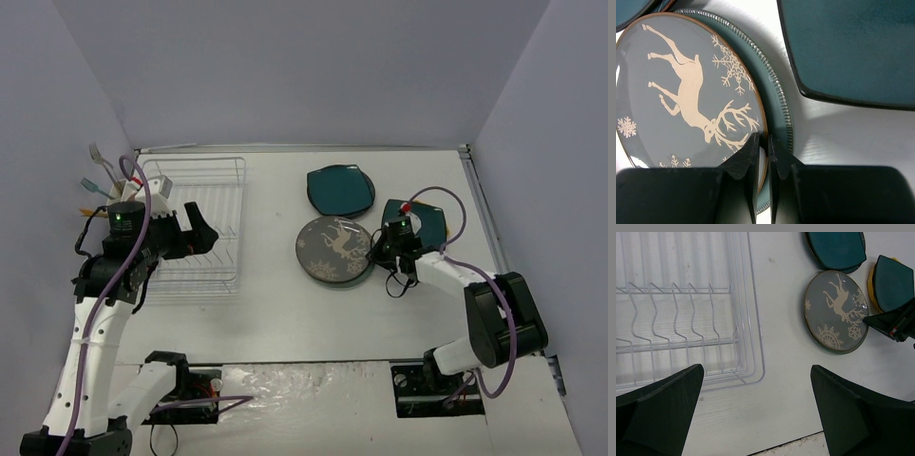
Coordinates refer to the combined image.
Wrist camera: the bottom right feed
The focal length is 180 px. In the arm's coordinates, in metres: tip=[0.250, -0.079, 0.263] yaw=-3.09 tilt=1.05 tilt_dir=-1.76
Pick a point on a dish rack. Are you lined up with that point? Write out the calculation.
Dish rack: pixel (686, 325)
Where the gripper would land, going straight down: (716, 367)
Offset right in the image ~ -0.062 m
Offset up in the image ~ 0.084 m
Image right, in the arm's axes = (cos(yaw), sin(yaw)) = (cos(-3.09), sin(-3.09)) = (-0.999, -0.052)
Image up, in the arm's axes = (-sin(yaw), cos(yaw)) = (0.052, -0.999)
Move = offset right * image right + offset up * image up = -0.062 * (-0.999, -0.052) + 0.084 * (0.052, -0.999) = (0.066, -0.081) m
Goal = tip + move = (0.250, -0.079) + (0.066, -0.081) = (0.316, -0.160) m
Length of the move = sqrt(0.066**2 + (-0.081)**2) = 0.104 m
Lined up (within 0.02 m)? 0.104 >= 0.02, so no
